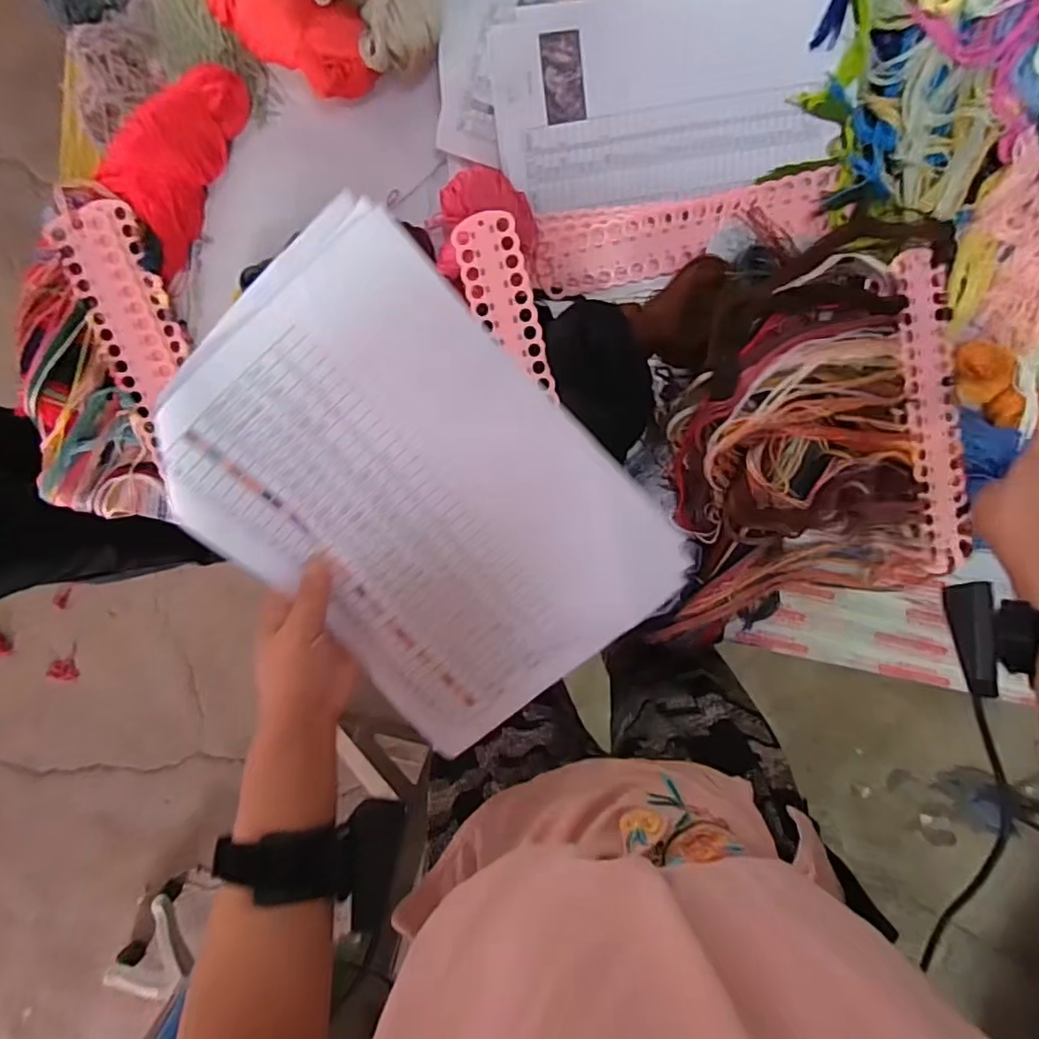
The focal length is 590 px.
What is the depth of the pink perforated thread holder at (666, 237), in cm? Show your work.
Edges: (534, 260), (819, 210)
Real size ~ 27.5 cm
Size in the image = sqrt((819 - 534)**2 + (260 - 210)**2) = 289 px
Distance from the camera = focal length * real size / size in the image = 590 * 27.5 / 289 = 56.1 cm
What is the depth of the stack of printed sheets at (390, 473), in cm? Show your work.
Edges: (231, 307), (569, 674)
Real size ~ 30.8 cm
Size in the image = sqrt((569 - 231)**2 + (674 - 307)**2) = 499 px
Distance from the camera = focal length * real size / size in the image = 590 * 30.8 / 499 = 36.4 cm
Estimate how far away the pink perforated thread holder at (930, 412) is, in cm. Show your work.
Edges: (915, 246), (947, 574)
Real size ~ 31.5 cm
Size in the image = sqrt((947 - 915)**2 + (574 - 246)**2) = 330 px
Distance from the camera = focal length * real size / size in the image = 590 * 31.5 / 330 = 56.3 cm
